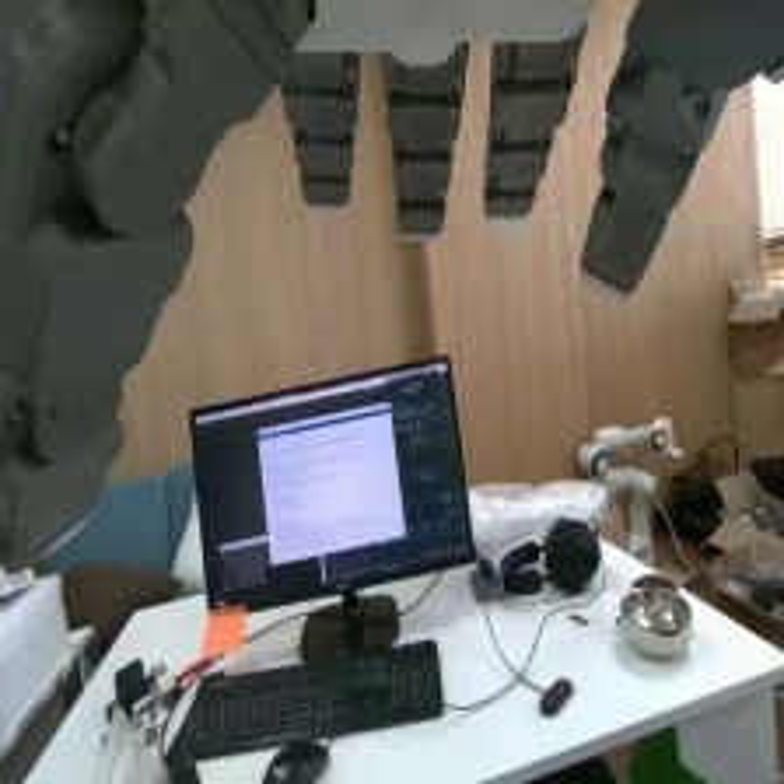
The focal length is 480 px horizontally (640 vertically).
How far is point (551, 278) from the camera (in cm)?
267.5
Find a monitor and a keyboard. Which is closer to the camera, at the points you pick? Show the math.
Monitor: at (348, 484), depth ≈ 98.2 cm
Keyboard: at (358, 691), depth ≈ 80.9 cm
Comparison: 80.9 < 98.2
Answer: keyboard
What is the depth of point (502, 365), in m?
2.63
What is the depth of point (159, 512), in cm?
230.9
